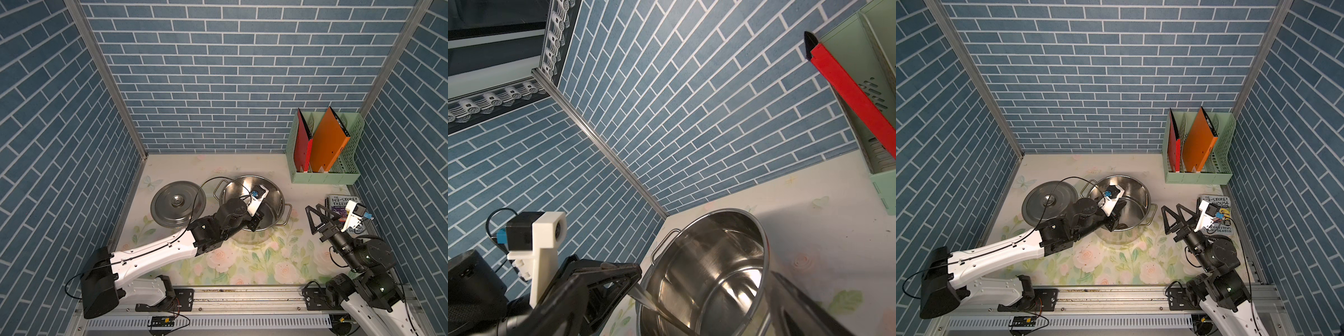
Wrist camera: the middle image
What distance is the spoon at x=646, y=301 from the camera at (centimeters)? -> 25.9 cm
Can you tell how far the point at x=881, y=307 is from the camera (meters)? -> 0.264 m
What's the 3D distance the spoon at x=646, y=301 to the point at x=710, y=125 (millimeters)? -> 570 mm
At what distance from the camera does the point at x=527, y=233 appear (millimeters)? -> 204 mm
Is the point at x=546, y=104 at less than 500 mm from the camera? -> no
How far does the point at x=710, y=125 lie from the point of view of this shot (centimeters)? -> 69.7 cm
